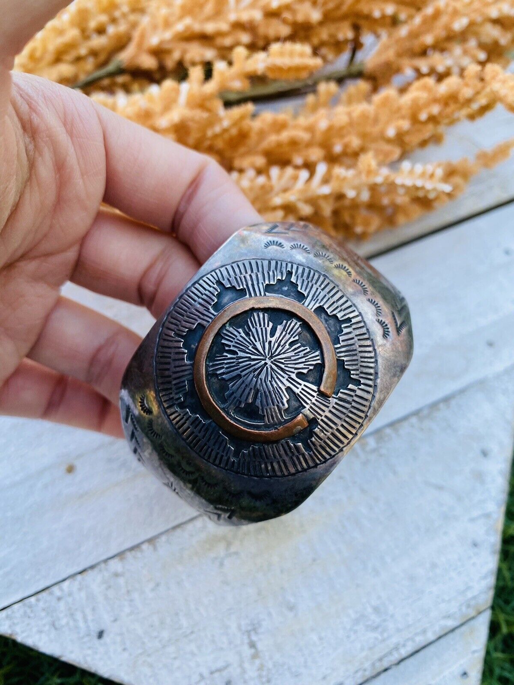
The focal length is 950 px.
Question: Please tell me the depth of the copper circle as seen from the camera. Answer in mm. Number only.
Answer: 207

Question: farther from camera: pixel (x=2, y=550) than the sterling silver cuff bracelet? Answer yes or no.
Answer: Yes

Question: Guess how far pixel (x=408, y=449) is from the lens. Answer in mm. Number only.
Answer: 267

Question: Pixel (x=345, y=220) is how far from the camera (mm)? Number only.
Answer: 277

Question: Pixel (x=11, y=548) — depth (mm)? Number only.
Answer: 251

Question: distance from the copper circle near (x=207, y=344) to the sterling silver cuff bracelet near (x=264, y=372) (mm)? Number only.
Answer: 14

